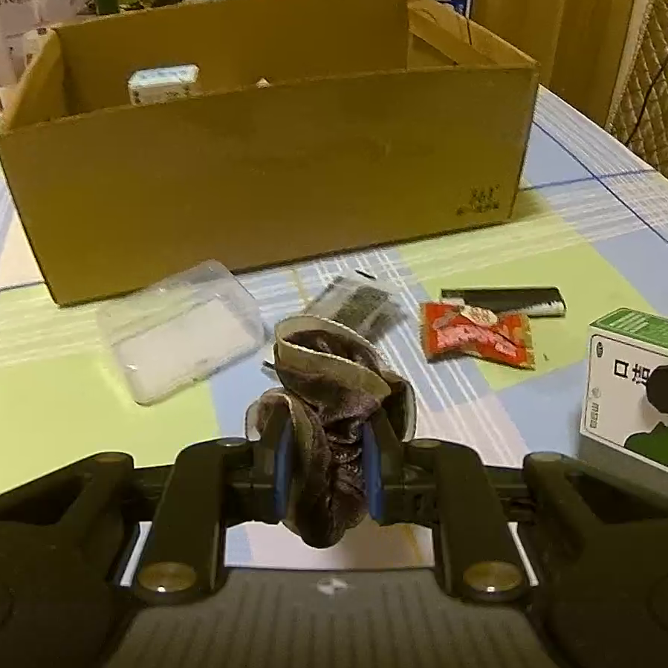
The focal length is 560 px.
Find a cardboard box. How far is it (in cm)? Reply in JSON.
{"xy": [388, 122], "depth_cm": 32.1}
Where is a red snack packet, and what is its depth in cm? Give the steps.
Position in the image: (467, 330)
Edge pixels: (476, 357), (481, 308)
Apparent size = sqrt((481 - 476)^2 + (357 - 308)^2) = 49 px
Real size ≈ 2.9 cm
Depth = focal length * real size / apparent size = 560 * 2.9 / 49 = 33.1 cm
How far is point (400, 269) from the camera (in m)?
0.37
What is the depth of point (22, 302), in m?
0.34
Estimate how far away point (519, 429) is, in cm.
27.5
